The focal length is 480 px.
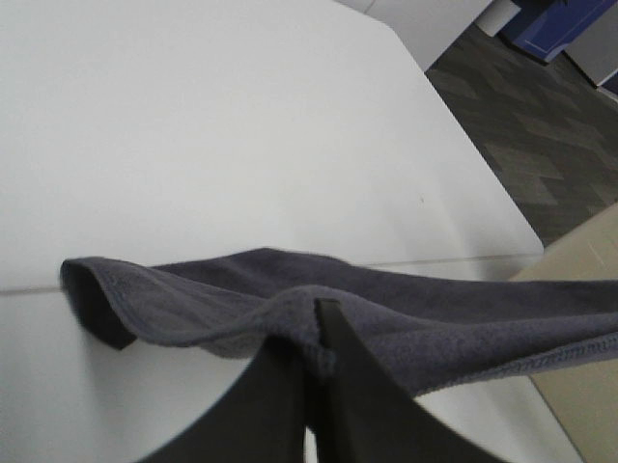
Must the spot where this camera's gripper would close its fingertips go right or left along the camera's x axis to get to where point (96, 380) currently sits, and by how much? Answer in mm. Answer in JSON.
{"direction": "left", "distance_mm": 126}

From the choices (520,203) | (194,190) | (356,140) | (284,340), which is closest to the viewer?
(284,340)

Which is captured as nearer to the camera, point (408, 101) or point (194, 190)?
point (194, 190)

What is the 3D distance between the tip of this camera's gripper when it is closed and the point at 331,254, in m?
0.356

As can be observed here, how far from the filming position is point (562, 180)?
3637 mm

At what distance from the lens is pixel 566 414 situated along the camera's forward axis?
51.2cm

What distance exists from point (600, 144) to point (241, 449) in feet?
19.675

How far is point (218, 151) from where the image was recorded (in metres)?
0.475

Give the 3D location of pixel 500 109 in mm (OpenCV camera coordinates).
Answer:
(1579, -825, 3916)

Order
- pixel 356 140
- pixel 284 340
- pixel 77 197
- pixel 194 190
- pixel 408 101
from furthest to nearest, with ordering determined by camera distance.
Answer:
pixel 408 101 > pixel 356 140 > pixel 194 190 > pixel 77 197 > pixel 284 340

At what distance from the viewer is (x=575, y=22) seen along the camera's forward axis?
5.671m

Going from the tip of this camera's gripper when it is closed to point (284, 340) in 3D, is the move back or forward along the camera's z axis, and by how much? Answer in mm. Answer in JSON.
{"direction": "back", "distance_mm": 26}

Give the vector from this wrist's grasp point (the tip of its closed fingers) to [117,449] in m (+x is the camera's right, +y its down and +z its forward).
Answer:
(-0.107, 0.103, 0.150)

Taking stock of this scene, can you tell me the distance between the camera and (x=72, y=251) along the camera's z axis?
12.90 inches

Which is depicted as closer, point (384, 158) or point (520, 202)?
point (384, 158)

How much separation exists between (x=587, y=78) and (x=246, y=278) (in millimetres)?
8221

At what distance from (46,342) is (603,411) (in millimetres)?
511

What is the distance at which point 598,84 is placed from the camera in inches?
276.95

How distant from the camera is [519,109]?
13.890 ft

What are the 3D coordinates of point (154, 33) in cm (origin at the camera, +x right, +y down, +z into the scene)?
(-17.1, -19.9, 53.8)

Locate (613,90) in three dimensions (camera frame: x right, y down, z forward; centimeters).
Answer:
(457.1, -179.6, 717.2)

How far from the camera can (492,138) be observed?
3378 millimetres

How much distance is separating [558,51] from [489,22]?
50.86 inches

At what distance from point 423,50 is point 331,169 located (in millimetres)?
893

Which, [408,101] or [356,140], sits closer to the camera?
[356,140]

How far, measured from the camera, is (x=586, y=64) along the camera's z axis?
6.999 metres

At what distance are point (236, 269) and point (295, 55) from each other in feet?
1.382
